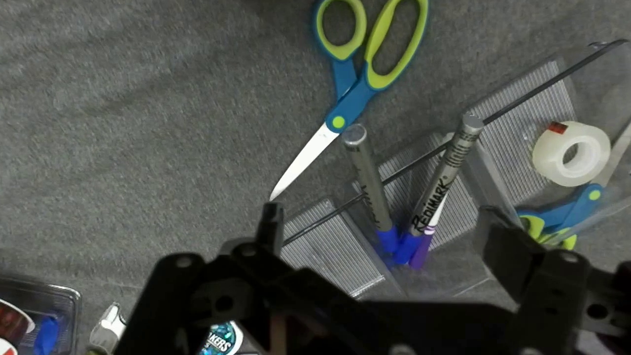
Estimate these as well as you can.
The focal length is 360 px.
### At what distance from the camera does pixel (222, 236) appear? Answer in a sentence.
From where the picture was taken, pixel (222, 236) is about 349 millimetres away.

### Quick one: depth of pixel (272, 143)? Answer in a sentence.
From the look of it, pixel (272, 143) is 316 millimetres from the camera.

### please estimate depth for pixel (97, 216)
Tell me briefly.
Looking through the camera, pixel (97, 216) is about 334 millimetres away.

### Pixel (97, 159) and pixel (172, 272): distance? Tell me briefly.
Pixel (97, 159) and pixel (172, 272) are 261 millimetres apart.

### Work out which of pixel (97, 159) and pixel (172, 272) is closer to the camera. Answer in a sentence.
Measured from the camera, the closer of pixel (97, 159) and pixel (172, 272) is pixel (172, 272).

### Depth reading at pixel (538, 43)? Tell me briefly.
Pixel (538, 43) has a depth from the camera of 295 millimetres.

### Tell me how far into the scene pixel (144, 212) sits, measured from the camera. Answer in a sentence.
The estimated depth of pixel (144, 212) from the camera is 335 millimetres.

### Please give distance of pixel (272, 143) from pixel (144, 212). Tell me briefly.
The distance from pixel (272, 143) to pixel (144, 212) is 137 millimetres.

